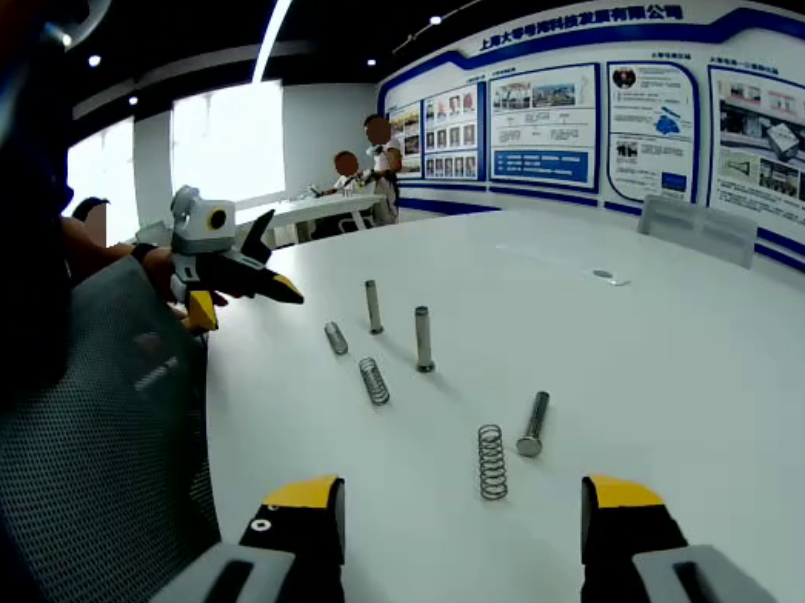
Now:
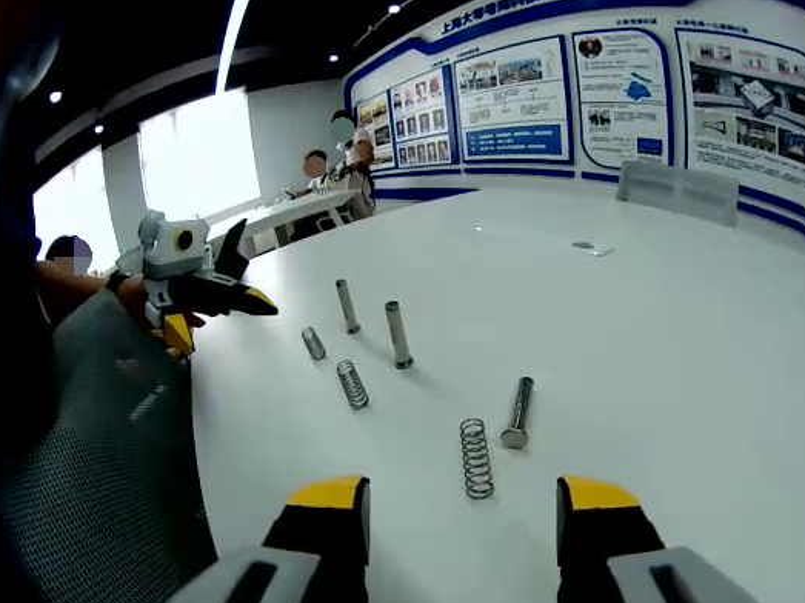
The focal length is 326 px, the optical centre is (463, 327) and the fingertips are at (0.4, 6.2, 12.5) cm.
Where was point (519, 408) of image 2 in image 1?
[535, 419]
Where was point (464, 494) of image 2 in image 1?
[478, 495]
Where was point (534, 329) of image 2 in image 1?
[552, 348]
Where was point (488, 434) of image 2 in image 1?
[505, 440]
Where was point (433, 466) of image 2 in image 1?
[447, 468]
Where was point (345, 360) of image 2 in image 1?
[368, 358]
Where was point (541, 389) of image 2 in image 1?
[556, 404]
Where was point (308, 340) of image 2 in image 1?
[331, 335]
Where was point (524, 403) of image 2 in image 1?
[539, 415]
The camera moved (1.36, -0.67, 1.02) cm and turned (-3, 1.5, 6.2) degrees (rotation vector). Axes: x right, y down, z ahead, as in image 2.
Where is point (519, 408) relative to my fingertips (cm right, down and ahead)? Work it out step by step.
Same point in image 1: (535, 419)
Lens distortion: too large to triangulate
Estimated depth ≈ 20.8 cm
Right of the camera ≈ 3.7 cm
Down from the camera ≈ 5.3 cm
Offset = (right, down, depth) - fingertips = (3.7, 5.3, 20.8) - (0.4, 6.2, 12.5) = (3.3, -0.9, 8.3) cm
Between the fingers? no
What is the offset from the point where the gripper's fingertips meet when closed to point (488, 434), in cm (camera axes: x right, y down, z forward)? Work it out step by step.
Same point in image 1: (505, 440)
Lens distortion: too large to triangulate
Estimated depth ≈ 20.4 cm
Right of the camera ≈ 1.6 cm
Down from the camera ≈ 7.0 cm
Offset = (right, down, depth) - fingertips = (1.6, 7.0, 20.4) - (0.4, 6.2, 12.5) = (1.2, 0.8, 7.9) cm
Between the fingers? no
